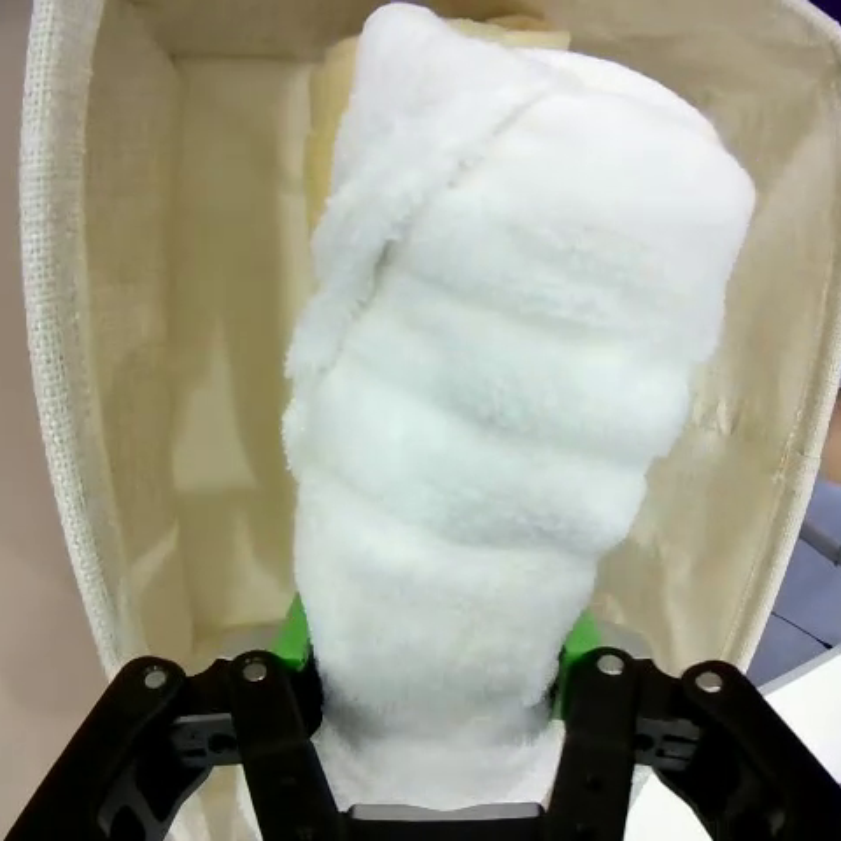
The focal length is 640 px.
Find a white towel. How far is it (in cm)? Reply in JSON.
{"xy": [538, 214], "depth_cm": 8.5}
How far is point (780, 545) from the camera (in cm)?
21.9
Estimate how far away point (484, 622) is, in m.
0.105
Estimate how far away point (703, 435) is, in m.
0.254
